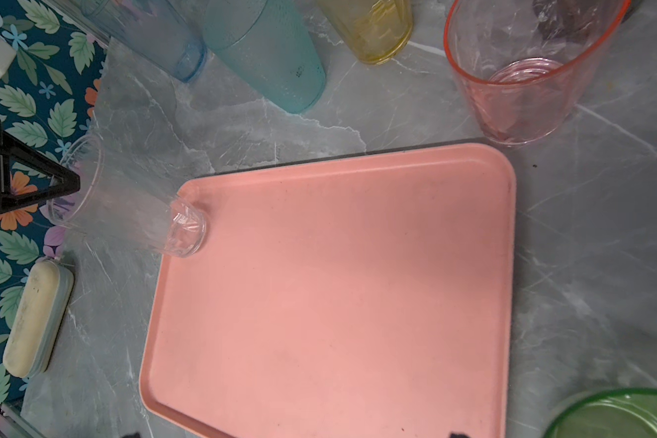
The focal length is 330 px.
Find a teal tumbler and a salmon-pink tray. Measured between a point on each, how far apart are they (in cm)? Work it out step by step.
Teal tumbler: pixel (255, 31), depth ≈ 26.5 cm
Salmon-pink tray: pixel (327, 347), depth ≈ 30.0 cm
Difference in the image plane ≈ 25.0 cm
Depth difference = 30.0 - 26.5 = 3.5 cm
Distance = √(difference in the image plane² + depth difference²) = √(25.0² + 3.5²) = 25.2 cm
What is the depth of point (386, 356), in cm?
27.1
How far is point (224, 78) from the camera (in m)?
0.456
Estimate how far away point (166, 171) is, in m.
0.489
